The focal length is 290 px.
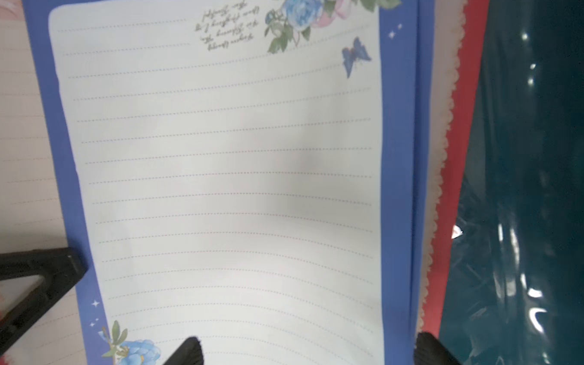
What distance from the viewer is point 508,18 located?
3.72 inches

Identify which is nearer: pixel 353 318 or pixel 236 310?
pixel 353 318

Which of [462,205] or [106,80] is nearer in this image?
[462,205]

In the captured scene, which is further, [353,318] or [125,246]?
[125,246]

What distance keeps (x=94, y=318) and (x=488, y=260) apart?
19.9 centimetres

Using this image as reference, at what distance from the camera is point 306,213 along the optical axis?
0.130 metres

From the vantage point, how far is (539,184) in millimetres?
99

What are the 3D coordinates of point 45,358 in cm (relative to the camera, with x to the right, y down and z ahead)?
(-13.2, 8.9, 16.2)

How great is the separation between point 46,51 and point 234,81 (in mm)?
94

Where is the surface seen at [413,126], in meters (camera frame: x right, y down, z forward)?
(0.046, -0.020, 0.108)

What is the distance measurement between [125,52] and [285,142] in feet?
0.278

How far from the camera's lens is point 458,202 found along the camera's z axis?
0.110 meters

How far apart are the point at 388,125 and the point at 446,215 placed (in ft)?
0.135

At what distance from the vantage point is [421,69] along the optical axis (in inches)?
4.09

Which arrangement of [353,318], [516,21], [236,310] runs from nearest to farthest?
1. [516,21]
2. [353,318]
3. [236,310]

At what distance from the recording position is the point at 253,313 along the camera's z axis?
0.150 metres

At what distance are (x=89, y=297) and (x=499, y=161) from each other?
0.207 meters

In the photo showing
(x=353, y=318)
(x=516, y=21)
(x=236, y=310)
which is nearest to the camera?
(x=516, y=21)

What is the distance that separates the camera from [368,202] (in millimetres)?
118

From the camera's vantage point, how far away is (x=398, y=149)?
11.0 centimetres

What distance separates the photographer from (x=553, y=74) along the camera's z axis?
0.092 metres

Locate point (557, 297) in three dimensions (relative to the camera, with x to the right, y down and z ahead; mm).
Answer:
(99, 40, 103)

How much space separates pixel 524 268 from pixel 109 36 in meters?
0.198
